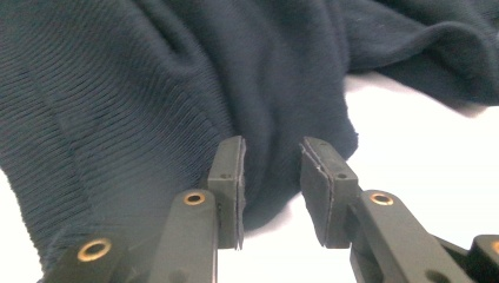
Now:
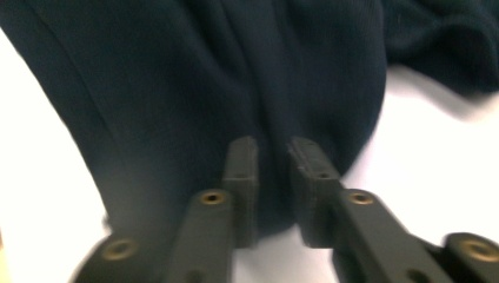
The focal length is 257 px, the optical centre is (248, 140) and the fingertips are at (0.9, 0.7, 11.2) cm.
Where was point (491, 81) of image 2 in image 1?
[492, 94]
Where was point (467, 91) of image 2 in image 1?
[459, 103]
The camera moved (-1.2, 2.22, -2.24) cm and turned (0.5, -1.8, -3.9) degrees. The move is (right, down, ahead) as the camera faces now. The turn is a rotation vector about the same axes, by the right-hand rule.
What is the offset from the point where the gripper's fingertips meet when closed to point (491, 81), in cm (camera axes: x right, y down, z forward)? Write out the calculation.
Match in image 1: (492, 94)
Lens distortion: small
Without the rotation = (492, 94) rotated by (-0.5, 1.8, 3.9) degrees = (510, 112)
Shift in y = 112 − 81 = 31 px
Pixels from centre = 112 − 140 = -28 px
Depth = (focal length × move down − pixels from centre × move ahead) ÷ shift = (257 × 2.22 − (-28) × (-2.24)) ÷ 31 = (570.54 − 62.72) ÷ 31 = 507.82 ÷ 31 = 16.4 cm
Right of the camera = (x − centre x) × depth ÷ focal length = (491 − 248) × 16.4 ÷ 257 = 15.5 cm
Down from the camera = (y − centre y) × depth ÷ focal length = (81 − 140) × 16.4 ÷ 257 = -3.8 cm
Offset = (right, down, depth) − fingertips = (15.5, -3.8, 16.4) − (0.9, 0.7, 11.2) = (14.6, -4.5, 5.2) cm
Between the fingers? no
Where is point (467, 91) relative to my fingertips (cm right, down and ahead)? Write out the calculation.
Match in image 1: (459, 103)
Lens distortion: small
Without the rotation = (459, 103) rotated by (-0.5, 1.8, 3.9) degrees = (475, 119)
Shift in y = 119 − 91 = 28 px
Pixels from centre = 119 − 140 = -21 px
Depth = (focal length × move down − pixels from centre × move ahead) ÷ shift = (257 × 2.22 − (-21) × (-2.24)) ÷ 28 = (570.54 − 47.04) ÷ 28 = 523.5 ÷ 28 = 18.7 cm
Right of the camera ≈ 16.1 cm
Down from the camera ≈ -3.6 cm
Offset = (right, down, depth) − fingertips = (16.1, -3.6, 18.7) − (0.9, 0.7, 11.2) = (15.2, -4.3, 7.5) cm
Between the fingers? no
